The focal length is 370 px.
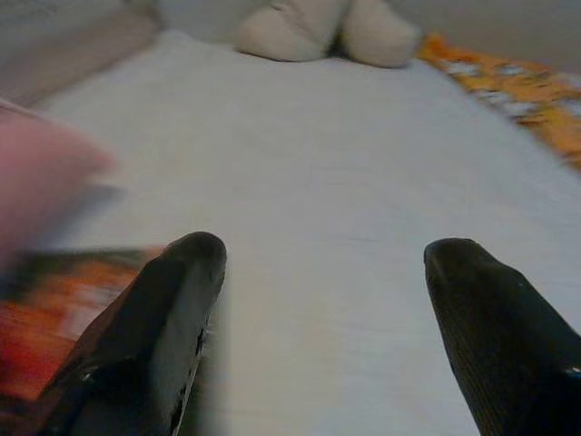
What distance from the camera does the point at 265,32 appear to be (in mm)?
882

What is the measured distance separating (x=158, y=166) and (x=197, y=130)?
11.5 cm

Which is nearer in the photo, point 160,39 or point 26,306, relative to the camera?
point 26,306

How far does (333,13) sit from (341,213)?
0.722 meters

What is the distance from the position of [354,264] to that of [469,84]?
0.749 m

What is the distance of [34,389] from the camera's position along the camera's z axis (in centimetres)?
19.7

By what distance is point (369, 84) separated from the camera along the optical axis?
31.52 inches

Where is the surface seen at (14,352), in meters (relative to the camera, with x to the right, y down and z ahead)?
(-0.161, 0.076, 0.212)

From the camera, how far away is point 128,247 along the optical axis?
298mm

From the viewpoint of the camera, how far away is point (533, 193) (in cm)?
46.5

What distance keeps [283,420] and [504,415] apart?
6.64 inches

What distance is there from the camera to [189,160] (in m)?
0.447

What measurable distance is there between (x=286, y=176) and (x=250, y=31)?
0.618 meters

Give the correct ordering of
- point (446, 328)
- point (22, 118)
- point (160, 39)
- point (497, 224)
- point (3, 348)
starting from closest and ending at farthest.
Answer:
1. point (446, 328)
2. point (3, 348)
3. point (22, 118)
4. point (497, 224)
5. point (160, 39)

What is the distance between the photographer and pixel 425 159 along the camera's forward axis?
0.516 meters

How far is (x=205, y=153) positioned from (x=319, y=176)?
0.146m

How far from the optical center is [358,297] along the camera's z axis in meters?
0.290

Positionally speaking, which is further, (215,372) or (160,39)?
(160,39)

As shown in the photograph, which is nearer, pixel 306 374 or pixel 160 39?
pixel 306 374

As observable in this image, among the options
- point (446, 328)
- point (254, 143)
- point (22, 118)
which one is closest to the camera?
point (446, 328)

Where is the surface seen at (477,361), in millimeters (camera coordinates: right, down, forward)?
(36, 28, 73)

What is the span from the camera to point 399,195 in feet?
1.400

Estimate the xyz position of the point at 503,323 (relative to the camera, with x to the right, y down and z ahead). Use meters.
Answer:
(0.037, 0.018, 0.065)
